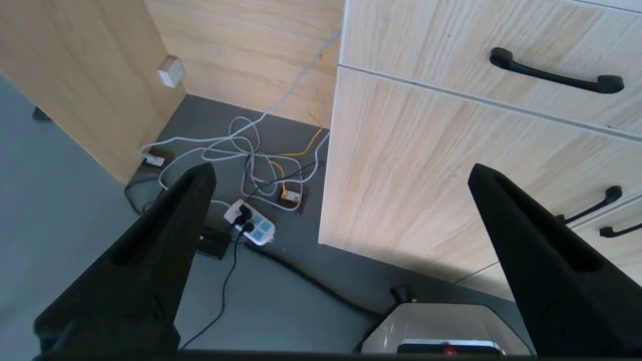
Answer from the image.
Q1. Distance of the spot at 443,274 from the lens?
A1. Roughly 95.8 centimetres

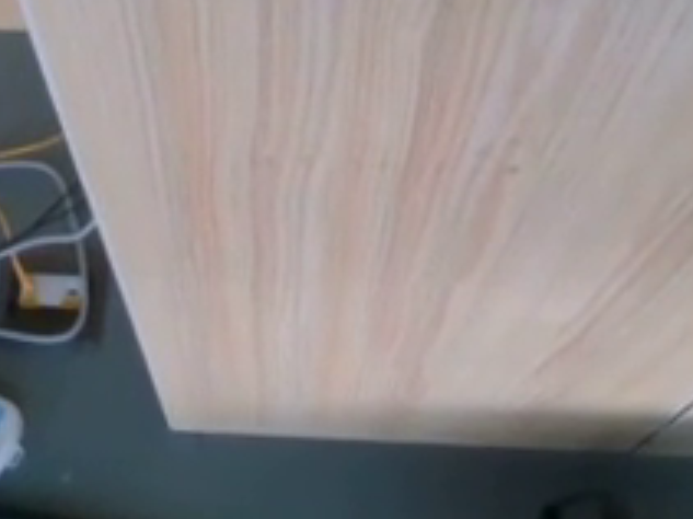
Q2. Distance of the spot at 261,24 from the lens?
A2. Roughly 39.6 centimetres

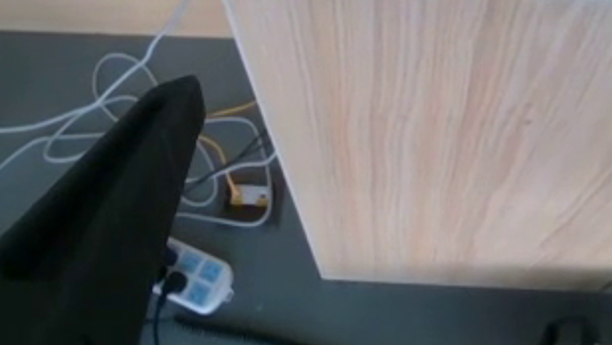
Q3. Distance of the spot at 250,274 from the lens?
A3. Roughly 107.0 centimetres

